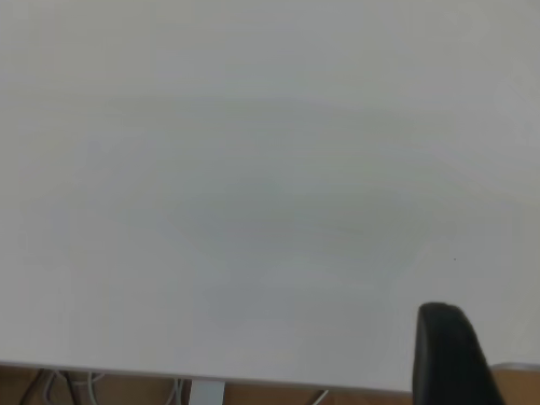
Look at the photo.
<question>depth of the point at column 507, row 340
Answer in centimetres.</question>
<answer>44.7 cm.</answer>
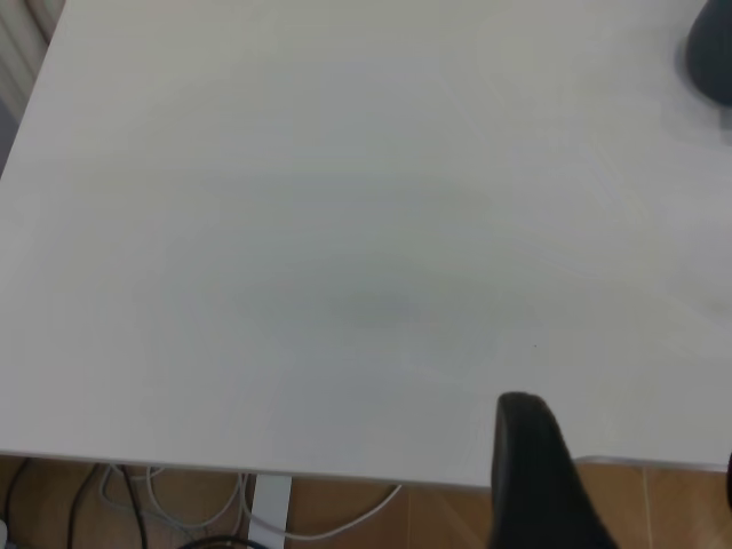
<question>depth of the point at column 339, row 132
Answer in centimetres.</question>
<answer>56.2 cm.</answer>
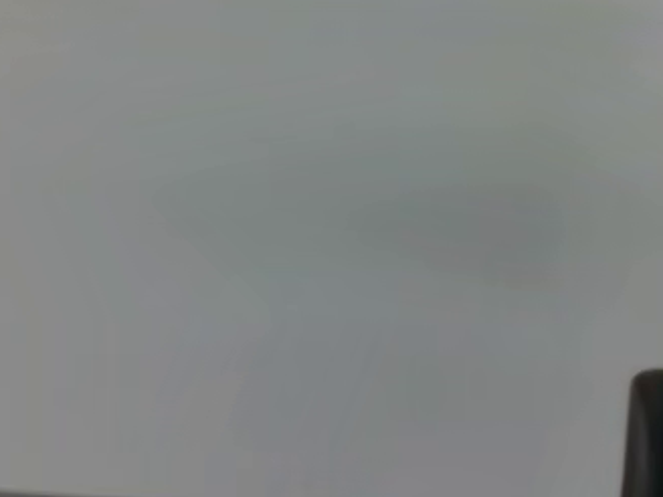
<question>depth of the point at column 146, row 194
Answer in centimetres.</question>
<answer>50.6 cm.</answer>
